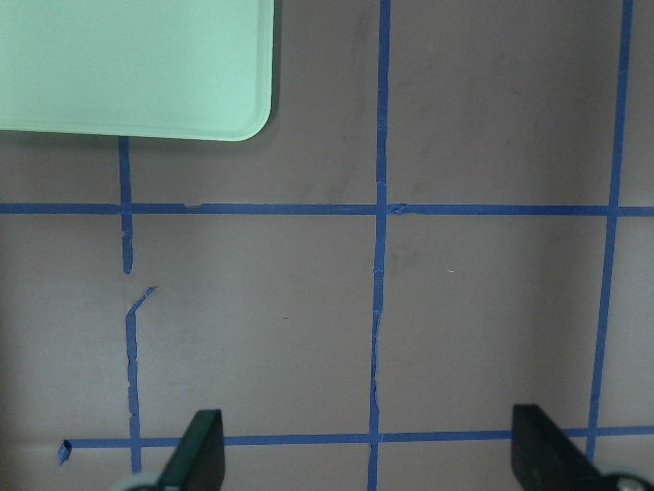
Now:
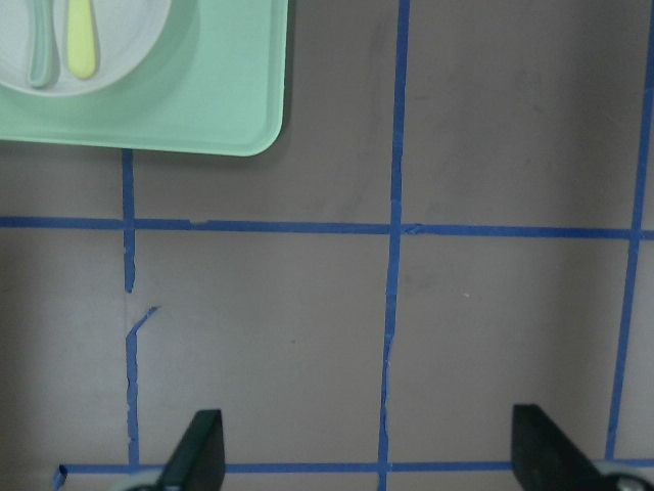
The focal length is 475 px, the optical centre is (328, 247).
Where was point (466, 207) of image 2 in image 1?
[449, 187]
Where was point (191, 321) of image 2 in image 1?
[187, 301]
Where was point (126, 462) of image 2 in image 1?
[127, 437]
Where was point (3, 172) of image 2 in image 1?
[5, 160]
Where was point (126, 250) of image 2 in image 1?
[124, 233]
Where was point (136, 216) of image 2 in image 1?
[133, 201]
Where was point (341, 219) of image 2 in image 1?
[329, 200]
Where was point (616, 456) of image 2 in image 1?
[599, 424]
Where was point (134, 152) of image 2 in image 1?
[130, 139]
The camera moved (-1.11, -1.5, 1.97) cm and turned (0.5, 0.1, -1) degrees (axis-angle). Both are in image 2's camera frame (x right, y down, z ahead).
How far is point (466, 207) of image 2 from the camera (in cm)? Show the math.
In image 1: (449, 187)
Lens distortion: small
Without the rotation = (449, 187) rotated by (-0.5, -0.1, 1) degrees = (449, 193)
Disparity in x = 449 - 466 = -17 px
Pixels from centre = 449 - 328 = 121 px
Depth = (focal length * move right - pixels from centre * move ahead) / disparity = (475 * (-1.11) - 121 * 1.97) / (-17) = (-527.25 - 238.37) / (-17) = -765.62 / (-17) = 45.0 cm
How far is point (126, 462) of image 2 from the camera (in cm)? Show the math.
In image 1: (127, 437)
Lens distortion: small
Without the rotation = (127, 437) rotated by (-0.5, -0.1, 1) degrees = (122, 438)
Disparity in y = 438 - 462 = -24 px
Pixels from centre = 438 - 247 = 191 px
Depth = (focal length * move down - pixels from centre * move ahead) / disparity = (475 * (-1.5) - 191 * 1.97) / (-24) = (-712.5 - 376.27) / (-24) = -1088.77 / (-24) = 45.4 cm
